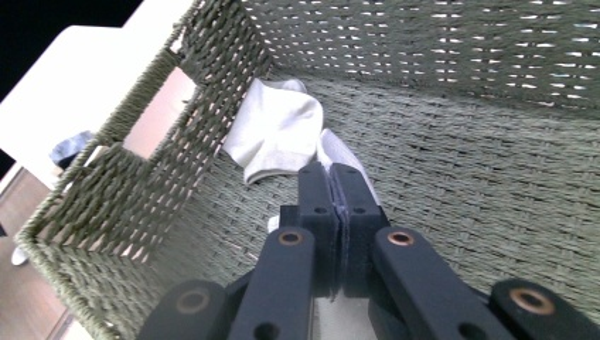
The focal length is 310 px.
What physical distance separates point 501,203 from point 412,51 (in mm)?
127

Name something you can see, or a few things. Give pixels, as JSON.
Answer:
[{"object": "pale sock", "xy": [338, 150]}]

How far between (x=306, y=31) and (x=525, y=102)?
18.4 centimetres

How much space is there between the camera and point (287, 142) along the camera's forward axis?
276 millimetres

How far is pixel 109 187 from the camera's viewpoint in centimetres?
23.8

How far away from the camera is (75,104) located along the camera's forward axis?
17.87 inches

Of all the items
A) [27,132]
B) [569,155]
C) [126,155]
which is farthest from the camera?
[27,132]

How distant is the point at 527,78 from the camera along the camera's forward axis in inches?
8.25

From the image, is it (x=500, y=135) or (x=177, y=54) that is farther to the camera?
(x=177, y=54)

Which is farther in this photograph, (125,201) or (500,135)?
(125,201)

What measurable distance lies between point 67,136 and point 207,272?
329mm

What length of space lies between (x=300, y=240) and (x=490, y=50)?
0.21 metres

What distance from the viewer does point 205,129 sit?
0.971ft

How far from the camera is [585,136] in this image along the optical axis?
0.655 feet

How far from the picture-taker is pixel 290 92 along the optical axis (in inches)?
10.73

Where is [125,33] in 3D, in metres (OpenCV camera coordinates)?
(-0.221, -0.172, 0.387)

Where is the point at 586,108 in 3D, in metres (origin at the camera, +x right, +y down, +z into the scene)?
(0.194, -0.041, 0.206)

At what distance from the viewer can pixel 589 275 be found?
171 mm
